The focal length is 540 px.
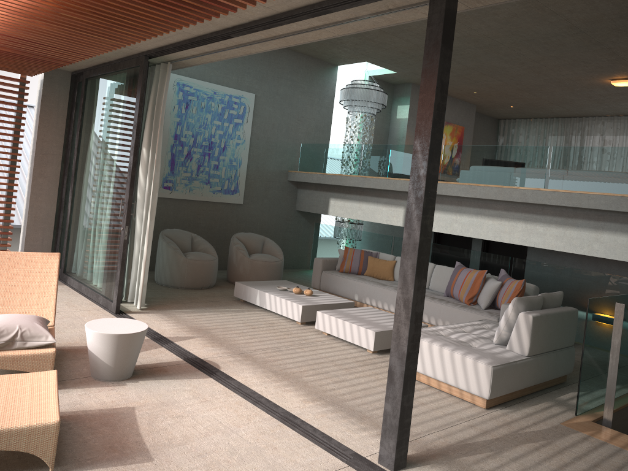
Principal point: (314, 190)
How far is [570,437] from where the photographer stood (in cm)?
402

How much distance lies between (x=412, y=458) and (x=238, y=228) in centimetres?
699

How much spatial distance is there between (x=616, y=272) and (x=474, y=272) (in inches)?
101

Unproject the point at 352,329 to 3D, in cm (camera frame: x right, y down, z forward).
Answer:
(41, 149, 577)

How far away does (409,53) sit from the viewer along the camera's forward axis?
387 inches

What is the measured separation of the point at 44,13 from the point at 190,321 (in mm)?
3472

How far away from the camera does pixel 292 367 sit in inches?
194

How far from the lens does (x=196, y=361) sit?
477cm

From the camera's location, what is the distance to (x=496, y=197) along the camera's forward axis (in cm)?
733

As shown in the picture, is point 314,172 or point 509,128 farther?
point 509,128

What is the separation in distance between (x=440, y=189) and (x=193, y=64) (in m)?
3.95

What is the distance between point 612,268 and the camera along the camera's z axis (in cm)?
799

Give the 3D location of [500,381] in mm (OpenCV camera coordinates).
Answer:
(1518, 1559, 4406)

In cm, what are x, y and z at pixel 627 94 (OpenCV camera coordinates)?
(642, -195, 1109)

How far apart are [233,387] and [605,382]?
329 cm

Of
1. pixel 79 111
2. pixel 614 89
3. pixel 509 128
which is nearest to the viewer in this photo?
pixel 79 111

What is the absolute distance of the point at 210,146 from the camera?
9.49m

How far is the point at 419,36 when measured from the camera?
8784mm

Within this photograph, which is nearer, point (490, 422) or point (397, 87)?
point (490, 422)

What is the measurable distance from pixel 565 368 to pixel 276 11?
167 inches

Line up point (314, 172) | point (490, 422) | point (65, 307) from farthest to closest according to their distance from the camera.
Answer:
1. point (314, 172)
2. point (65, 307)
3. point (490, 422)

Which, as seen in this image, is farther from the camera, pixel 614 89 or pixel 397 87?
pixel 397 87

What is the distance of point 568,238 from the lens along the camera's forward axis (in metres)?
6.86
